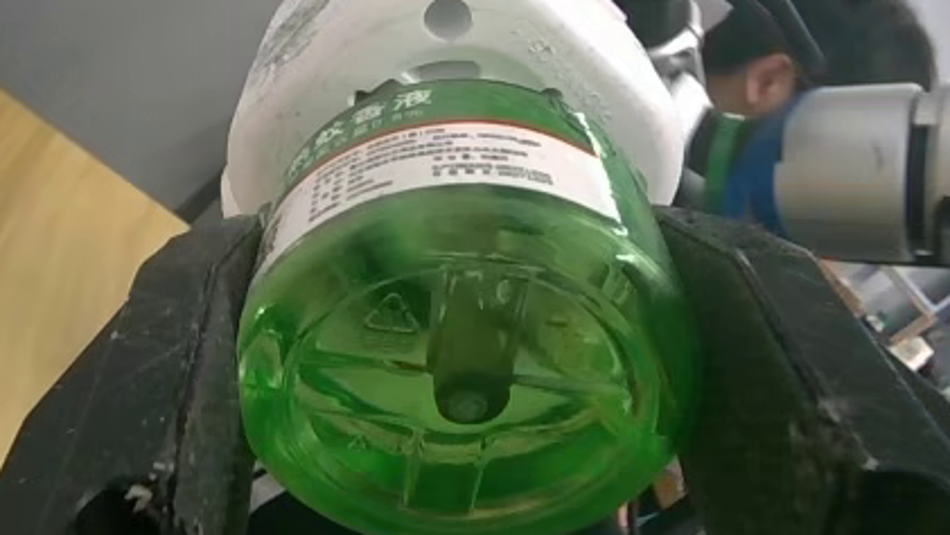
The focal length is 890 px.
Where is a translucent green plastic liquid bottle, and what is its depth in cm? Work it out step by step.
Position in the image: (465, 341)
Opposite edges: (244, 314), (687, 314)
Size in pixels = 687 - 244 = 443 px
True size: about 3.8 cm
Depth = focal length * true size / size in pixels = 890 * 3.8 / 443 = 7.6 cm
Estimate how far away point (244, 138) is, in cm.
11.5
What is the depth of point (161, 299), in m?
0.077
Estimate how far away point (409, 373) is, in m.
0.080
